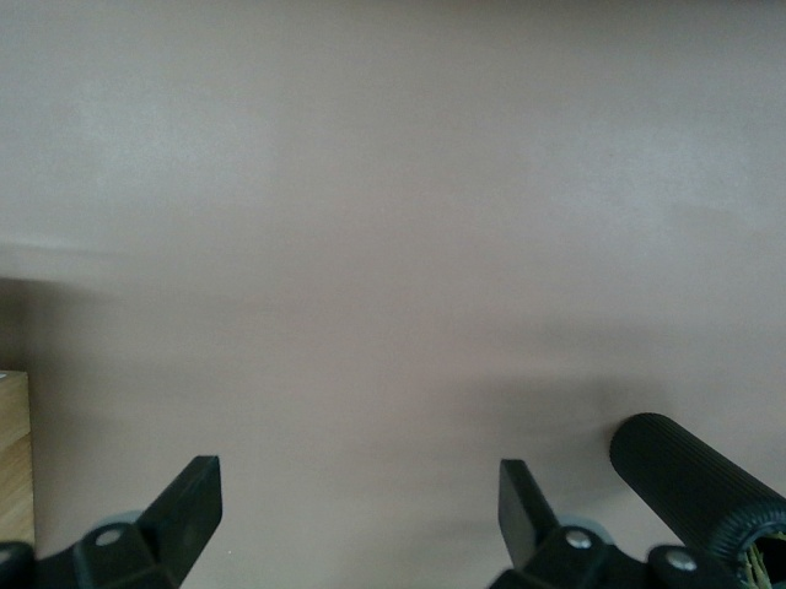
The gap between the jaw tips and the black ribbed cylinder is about 41.2 cm.
